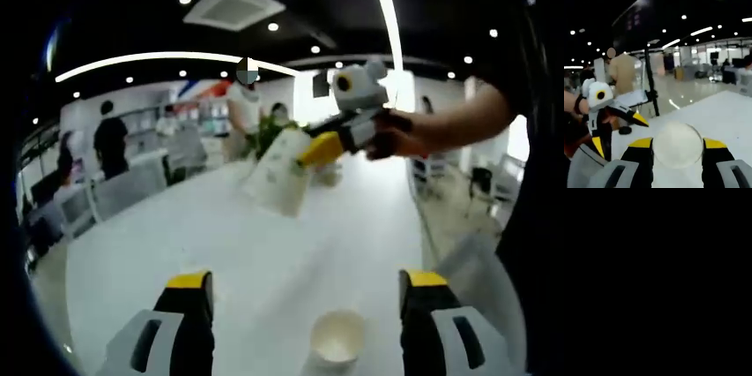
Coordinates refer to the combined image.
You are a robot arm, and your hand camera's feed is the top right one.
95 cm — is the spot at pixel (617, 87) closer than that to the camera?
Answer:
nope
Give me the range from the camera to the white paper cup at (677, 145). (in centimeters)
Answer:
8.8
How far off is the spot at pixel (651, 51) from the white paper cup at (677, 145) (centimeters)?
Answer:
604.3
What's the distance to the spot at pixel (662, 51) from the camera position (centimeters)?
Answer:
539.5
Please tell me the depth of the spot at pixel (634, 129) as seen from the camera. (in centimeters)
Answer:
62.7
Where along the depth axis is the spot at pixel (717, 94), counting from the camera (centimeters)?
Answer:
91.2
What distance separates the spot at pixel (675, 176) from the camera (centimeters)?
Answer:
27.1
